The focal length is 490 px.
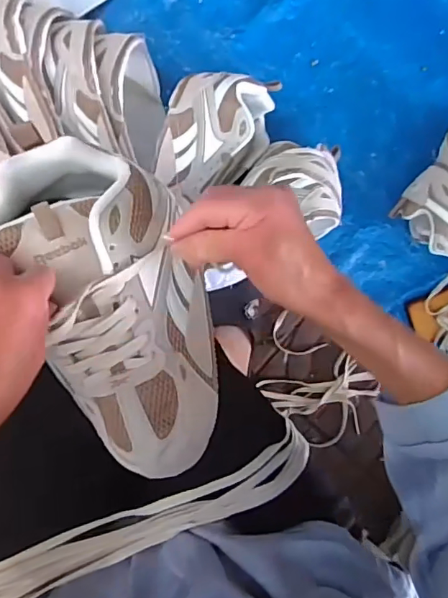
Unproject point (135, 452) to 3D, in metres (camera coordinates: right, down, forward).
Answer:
(-0.062, 0.108, 0.348)

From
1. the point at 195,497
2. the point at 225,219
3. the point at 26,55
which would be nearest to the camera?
the point at 225,219

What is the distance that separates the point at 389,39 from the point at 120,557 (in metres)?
0.81

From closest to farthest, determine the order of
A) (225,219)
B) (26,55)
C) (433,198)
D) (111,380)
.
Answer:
(225,219)
(111,380)
(26,55)
(433,198)

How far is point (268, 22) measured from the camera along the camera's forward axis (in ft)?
2.45

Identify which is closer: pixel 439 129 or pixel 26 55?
pixel 26 55

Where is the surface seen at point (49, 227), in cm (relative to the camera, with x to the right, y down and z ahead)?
(-11.3, -4.7, 32.1)

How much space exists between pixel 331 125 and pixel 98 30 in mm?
365

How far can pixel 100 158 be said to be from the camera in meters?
0.34

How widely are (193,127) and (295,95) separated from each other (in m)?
0.24

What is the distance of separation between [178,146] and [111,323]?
0.34m

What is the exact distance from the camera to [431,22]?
2.551 ft

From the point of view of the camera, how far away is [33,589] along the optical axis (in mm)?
366

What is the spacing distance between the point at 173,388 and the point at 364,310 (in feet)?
0.48

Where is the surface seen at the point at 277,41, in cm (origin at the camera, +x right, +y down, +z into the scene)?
(8.4, -39.9, 74.8)

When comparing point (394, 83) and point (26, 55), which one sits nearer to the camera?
point (26, 55)

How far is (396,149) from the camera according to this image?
779mm

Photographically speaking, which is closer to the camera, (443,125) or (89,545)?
(89,545)

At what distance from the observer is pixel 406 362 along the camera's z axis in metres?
0.31

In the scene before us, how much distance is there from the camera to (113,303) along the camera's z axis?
0.34 meters

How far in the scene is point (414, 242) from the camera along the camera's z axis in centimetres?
78.2

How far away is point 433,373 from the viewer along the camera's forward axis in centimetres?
31.0

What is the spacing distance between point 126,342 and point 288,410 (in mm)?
480
